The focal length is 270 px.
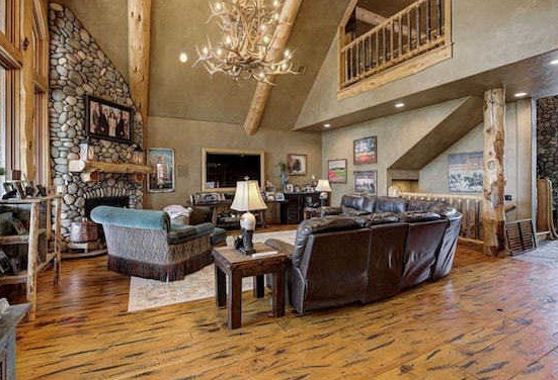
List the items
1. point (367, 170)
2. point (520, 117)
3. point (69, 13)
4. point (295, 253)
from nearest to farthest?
point (295, 253)
point (69, 13)
point (520, 117)
point (367, 170)

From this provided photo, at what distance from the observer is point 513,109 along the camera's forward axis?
5.39 m

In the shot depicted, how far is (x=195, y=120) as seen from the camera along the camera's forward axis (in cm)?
650

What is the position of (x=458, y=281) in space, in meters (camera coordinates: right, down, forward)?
(2.21, 1.13, 3.49)

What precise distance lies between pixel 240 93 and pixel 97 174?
3.56 meters

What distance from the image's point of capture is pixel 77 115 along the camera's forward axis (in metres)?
4.21

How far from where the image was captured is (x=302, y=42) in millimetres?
5816

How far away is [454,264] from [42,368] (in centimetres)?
485

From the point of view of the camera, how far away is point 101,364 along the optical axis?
1750 millimetres

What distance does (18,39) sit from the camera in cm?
291

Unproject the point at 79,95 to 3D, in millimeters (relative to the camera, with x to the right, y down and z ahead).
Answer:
(-3339, -1586, 4229)

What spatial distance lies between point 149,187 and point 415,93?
5.67 m

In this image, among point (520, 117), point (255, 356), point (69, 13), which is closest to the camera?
point (255, 356)

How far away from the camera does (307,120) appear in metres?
7.23

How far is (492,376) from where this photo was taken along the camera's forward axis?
1773 millimetres

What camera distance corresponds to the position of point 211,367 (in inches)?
70.5

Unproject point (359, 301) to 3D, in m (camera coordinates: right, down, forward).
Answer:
(0.80, 1.13, 2.80)

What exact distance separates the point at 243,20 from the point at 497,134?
14.6 feet

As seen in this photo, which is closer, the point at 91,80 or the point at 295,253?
the point at 295,253

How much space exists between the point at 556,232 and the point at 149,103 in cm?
930

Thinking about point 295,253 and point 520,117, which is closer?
point 295,253

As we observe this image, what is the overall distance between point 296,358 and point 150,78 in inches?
221

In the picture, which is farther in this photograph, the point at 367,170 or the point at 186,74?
the point at 367,170
